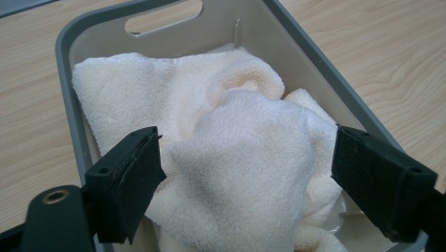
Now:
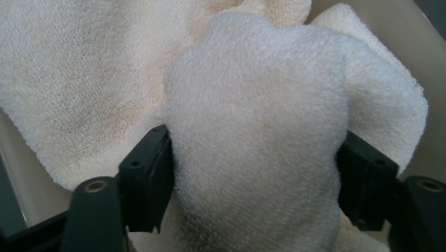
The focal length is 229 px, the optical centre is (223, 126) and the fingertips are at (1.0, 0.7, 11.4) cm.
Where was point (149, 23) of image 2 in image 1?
[183, 92]
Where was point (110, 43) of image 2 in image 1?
[159, 101]
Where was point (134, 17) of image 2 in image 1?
[174, 88]
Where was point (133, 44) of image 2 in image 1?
[171, 104]
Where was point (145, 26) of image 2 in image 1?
[181, 94]
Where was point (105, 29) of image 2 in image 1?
[157, 93]
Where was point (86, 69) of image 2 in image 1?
[145, 113]
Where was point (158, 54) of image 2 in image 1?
[188, 109]
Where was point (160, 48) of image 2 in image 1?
[189, 106]
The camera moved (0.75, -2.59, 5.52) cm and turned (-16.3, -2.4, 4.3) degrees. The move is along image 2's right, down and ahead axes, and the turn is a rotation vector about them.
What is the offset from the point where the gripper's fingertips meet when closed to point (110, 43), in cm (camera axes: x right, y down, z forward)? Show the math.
Same point in image 1: (159, 101)
Lens distortion: small
With the camera's turn undone = (159, 101) rotated by (16.3, 2.4, -4.3) degrees = (161, 37)
Parallax in x = 161 - 110 = 51 px
Pixels from centre = 161 - 223 = -62 px
Depth = (focal length * move right - pixels from centre * move ahead) / parallax = (229 * 0.75 - (-62) * 5.52) / 51 = (171.75 - (-342.24)) / 51 = 513.99 / 51 = 10.1 cm
Right of the camera = (x - centre x) * depth / focal length = (110 - 223) * 10.1 / 229 = -5.0 cm
Down from the camera = (y - centre y) * depth / focal length = (43 - 126) * 10.1 / 229 = -3.7 cm
Offset = (right, down, depth) - fingertips = (-5.0, -3.7, 10.1) - (1.0, 0.7, 11.4) = (-6.0, -4.4, -1.3) cm
Between the fingers? no
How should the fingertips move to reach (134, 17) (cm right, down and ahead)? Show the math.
Same point in image 1: (174, 88)
Lens distortion: small
With the camera's turn undone = (174, 88) rotated by (16.3, 2.4, -4.3) degrees = (174, 20)
Parallax in x = 174 - 134 = 40 px
Pixels from centre = 174 - 223 = -49 px
Depth = (focal length * move right - pixels from centre * move ahead) / parallax = (229 * 0.75 - (-49) * 5.52) / 40 = (171.75 - (-270.48)) / 40 = 442.23 / 40 = 11.1 cm
Right of the camera = (x - centre x) * depth / focal length = (134 - 223) * 11.1 / 229 = -4.3 cm
Down from the camera = (y - centre y) * depth / focal length = (17 - 126) * 11.1 / 229 = -5.3 cm
Offset = (right, down, depth) - fingertips = (-4.3, -5.3, 11.1) - (1.0, 0.7, 11.4) = (-5.3, -6.0, -0.3) cm
Between the fingers? no
